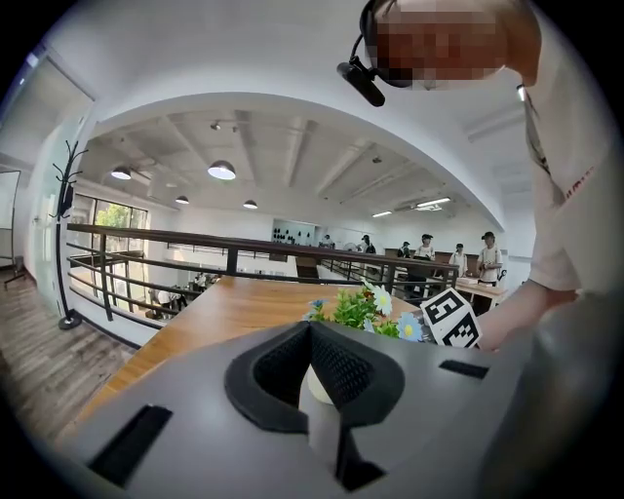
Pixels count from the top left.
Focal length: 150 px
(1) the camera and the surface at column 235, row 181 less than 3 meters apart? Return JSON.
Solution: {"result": false}
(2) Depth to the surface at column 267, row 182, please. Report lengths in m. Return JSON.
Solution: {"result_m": 5.82}
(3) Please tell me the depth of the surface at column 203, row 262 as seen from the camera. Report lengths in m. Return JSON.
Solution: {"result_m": 5.58}
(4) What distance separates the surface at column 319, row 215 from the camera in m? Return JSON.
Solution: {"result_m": 6.48}
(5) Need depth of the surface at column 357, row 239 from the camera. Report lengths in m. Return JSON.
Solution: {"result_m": 5.87}
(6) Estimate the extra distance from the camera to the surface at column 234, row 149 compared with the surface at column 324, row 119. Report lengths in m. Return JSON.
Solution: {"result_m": 2.47}
